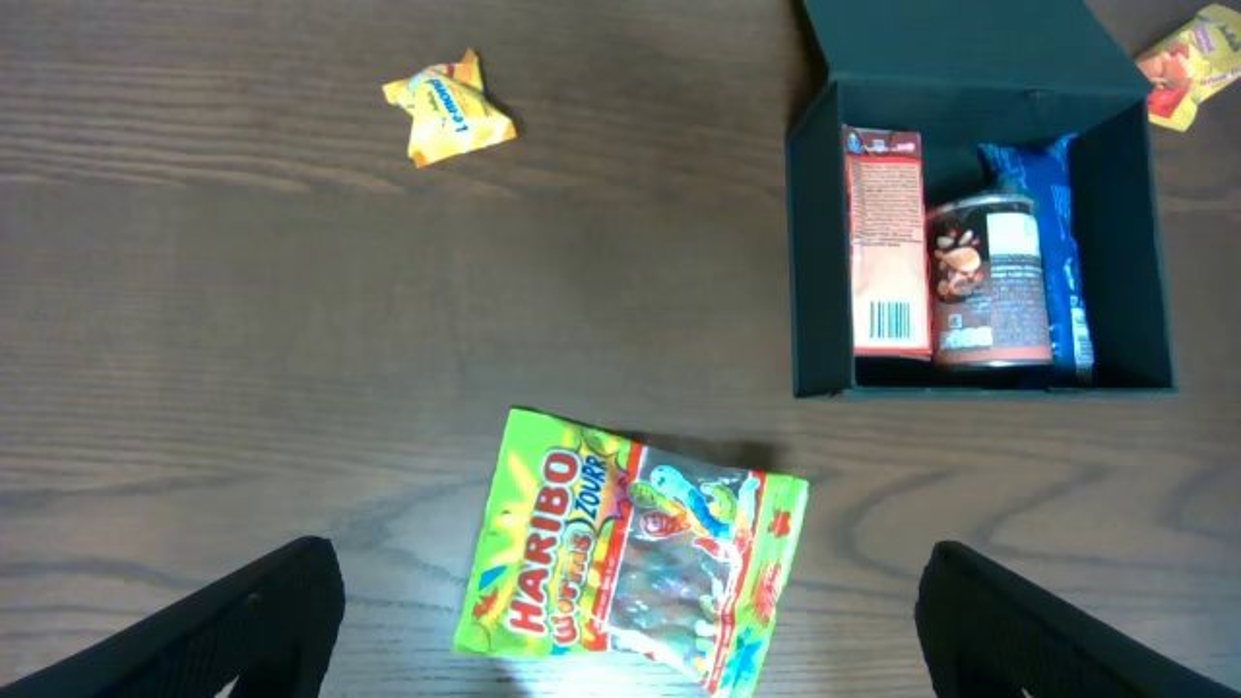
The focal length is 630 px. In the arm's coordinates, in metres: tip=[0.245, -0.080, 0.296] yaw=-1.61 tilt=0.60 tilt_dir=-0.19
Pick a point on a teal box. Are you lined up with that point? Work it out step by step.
Teal box: at (966, 70)
Where the gripper would land if lowered vertically: (573, 472)
Gap right in the picture ≈ 0.227 m
Gap up in the picture ≈ 0.238 m
Picture right, in the arm's axes = (cos(yaw), sin(yaw)) = (cos(-1.61), sin(-1.61)) = (-0.039, -0.999)
Picture up, in the arm's axes = (-sin(yaw), cos(yaw)) = (0.999, -0.039)
Move = gap right × picture right + gap up × picture up = 0.227 × (-0.039, -0.999) + 0.238 × (0.999, -0.039) = (0.229, -0.236) m
Target = tip + move = (0.245, -0.080) + (0.229, -0.236) = (0.474, -0.316) m
Length of the move = √(0.229² + (-0.236)²) = 0.329 m
Lined up (within 0.02 m)? 0.329 ≥ 0.02, so no
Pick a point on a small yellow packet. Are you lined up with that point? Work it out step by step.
Small yellow packet: at (462, 125)
Where the gripper would land if lowered vertically: (573, 472)
Gap right in the picture ≈ -0.072 m
Gap up in the picture ≈ 0.207 m
Picture right, in the arm's axes = (cos(yaw), sin(yaw)) = (cos(-1.61), sin(-1.61)) = (-0.039, -0.999)
Picture up, in the arm's axes = (-sin(yaw), cos(yaw)) = (0.999, -0.039)
Move = gap right × picture right + gap up × picture up = -0.072 × (-0.039, -0.999) + 0.207 × (0.999, -0.039) = (0.210, 0.064) m
Target = tip + move = (0.245, -0.080) + (0.210, 0.064) = (0.455, -0.016) m
Length of the move = √(0.210² + 0.064²) = 0.220 m
Lined up (within 0.02 m)? 0.220 ≥ 0.02, so no
